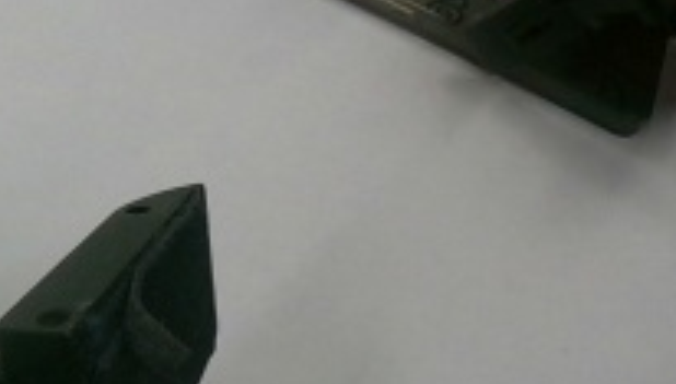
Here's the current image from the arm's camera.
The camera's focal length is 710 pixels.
camera range to point (352,382) (m) = 0.180
camera range to point (18,139) (m) = 0.206
camera range to point (178,372) (m) = 0.095
camera range to point (569,185) (m) = 0.241
camera range to point (451,123) (m) = 0.249
camera range to point (657,162) (m) = 0.259
point (569,185) ↔ point (18,139) distance (m) = 0.173
point (657,162)–point (352,382) distance (m) = 0.153
